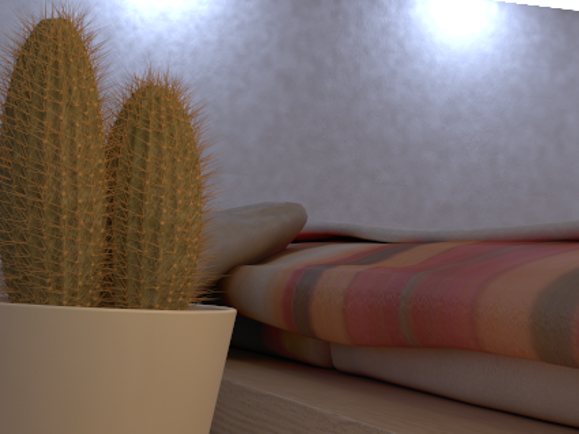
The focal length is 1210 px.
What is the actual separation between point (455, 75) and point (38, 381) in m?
3.23

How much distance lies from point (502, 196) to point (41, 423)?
327 cm

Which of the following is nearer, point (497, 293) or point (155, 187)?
point (155, 187)

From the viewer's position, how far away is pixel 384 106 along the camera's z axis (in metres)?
3.58

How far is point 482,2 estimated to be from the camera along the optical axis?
371cm

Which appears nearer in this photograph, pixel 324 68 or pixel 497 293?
pixel 497 293

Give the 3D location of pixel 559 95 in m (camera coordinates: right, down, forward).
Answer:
(0.83, -0.38, 3.80)

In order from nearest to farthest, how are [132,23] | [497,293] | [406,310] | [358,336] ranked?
[497,293] → [406,310] → [358,336] → [132,23]

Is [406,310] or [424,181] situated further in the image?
[424,181]

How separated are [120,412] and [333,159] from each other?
299 centimetres

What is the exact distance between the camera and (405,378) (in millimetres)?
1050

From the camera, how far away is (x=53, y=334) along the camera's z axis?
530 mm

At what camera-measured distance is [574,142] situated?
12.5ft

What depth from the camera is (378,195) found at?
11.7 feet

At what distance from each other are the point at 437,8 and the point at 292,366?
2.56 meters

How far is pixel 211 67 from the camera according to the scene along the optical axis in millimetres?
3389

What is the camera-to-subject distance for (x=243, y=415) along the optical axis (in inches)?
40.9

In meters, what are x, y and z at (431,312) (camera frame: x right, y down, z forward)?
(0.10, 0.07, 0.91)

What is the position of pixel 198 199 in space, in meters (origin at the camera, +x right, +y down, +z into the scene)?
(-0.05, -0.01, 0.61)

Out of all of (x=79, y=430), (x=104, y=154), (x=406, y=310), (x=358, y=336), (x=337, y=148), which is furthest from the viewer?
(x=337, y=148)

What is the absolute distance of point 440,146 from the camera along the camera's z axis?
365 cm

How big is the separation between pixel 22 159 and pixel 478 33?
326 centimetres
